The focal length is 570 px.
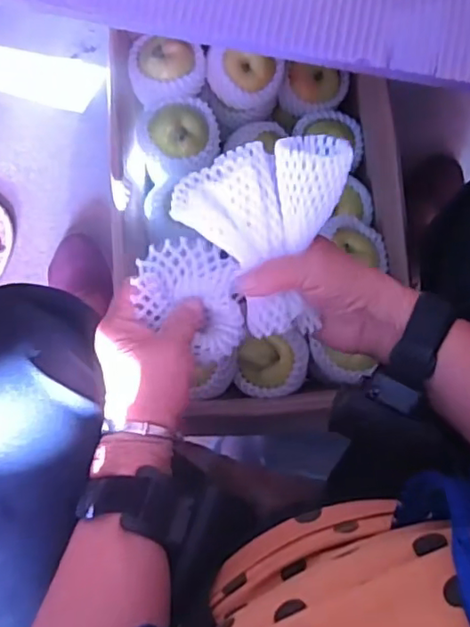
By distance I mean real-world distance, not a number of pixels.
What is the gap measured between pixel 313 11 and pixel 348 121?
266mm

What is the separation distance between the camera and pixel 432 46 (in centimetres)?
37.7

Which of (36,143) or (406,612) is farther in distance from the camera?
(36,143)

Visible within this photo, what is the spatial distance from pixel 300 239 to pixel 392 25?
0.536 feet

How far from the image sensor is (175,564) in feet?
1.181

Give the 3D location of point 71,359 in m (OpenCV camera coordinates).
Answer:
(-0.114, 0.031, 0.406)

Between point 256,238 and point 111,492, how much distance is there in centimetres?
18.0

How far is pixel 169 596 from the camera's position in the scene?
34.9 cm

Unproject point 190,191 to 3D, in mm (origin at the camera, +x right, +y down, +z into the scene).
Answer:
(-28, -79, 365)

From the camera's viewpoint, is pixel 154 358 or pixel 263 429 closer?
pixel 154 358

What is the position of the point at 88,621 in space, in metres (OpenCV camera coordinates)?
(-0.076, 0.159, 0.311)

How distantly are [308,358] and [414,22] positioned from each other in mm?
319

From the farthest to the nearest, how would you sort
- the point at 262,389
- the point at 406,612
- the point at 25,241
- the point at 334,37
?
the point at 25,241, the point at 262,389, the point at 334,37, the point at 406,612

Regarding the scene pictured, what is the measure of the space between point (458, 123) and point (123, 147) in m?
0.517

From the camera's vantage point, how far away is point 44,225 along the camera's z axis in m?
0.803

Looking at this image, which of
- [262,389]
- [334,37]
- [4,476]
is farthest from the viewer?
[262,389]

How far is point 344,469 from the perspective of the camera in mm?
460

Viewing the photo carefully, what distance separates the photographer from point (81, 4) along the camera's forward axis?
1.262ft

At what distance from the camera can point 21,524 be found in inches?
13.61

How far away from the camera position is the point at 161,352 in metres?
0.367

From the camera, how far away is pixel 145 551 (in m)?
0.336

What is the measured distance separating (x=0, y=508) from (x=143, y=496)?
0.083 metres

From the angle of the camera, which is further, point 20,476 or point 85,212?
point 85,212
